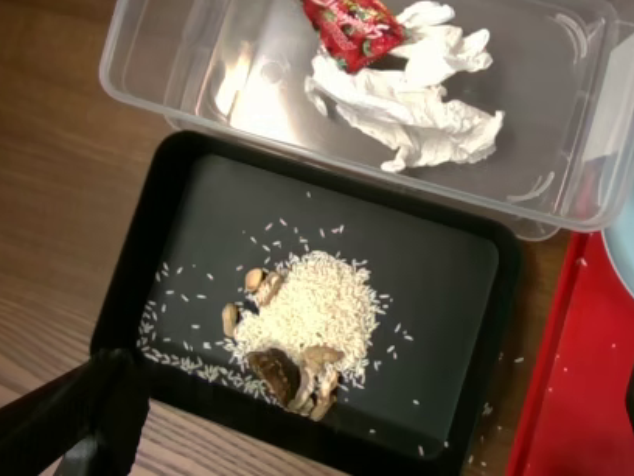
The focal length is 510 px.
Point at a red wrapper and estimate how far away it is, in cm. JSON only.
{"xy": [361, 31], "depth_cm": 36.3}
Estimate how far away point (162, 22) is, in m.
0.346
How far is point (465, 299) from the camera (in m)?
0.368
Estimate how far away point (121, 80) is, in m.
0.315
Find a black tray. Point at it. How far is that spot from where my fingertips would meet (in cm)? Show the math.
Where the fingertips would meet: pixel (382, 376), depth ≈ 9.5 cm
Black tray: pixel (222, 189), depth ≈ 39.3 cm
Ahead = object depth - fingertip depth = 39.3 - 9.5 = 29.8 cm
Right of the fingertips ≈ -12.7 cm
Down from the fingertips ≈ -4.0 cm
Total distance = √(ahead² + right² + down²) = √(29.8² + (-12.7)² + (-4.0)²) = 32.6 cm
